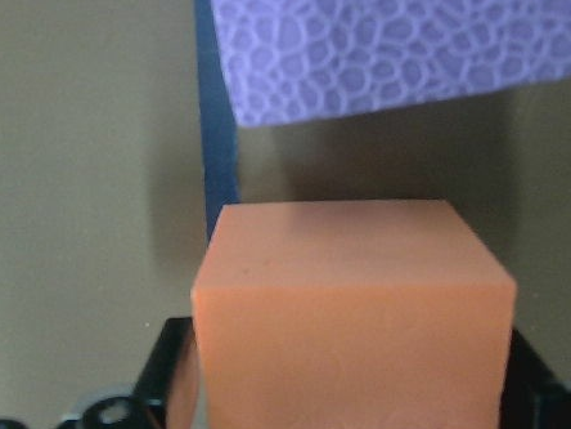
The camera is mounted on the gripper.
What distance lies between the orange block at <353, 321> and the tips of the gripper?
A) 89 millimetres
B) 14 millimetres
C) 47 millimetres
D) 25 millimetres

C)

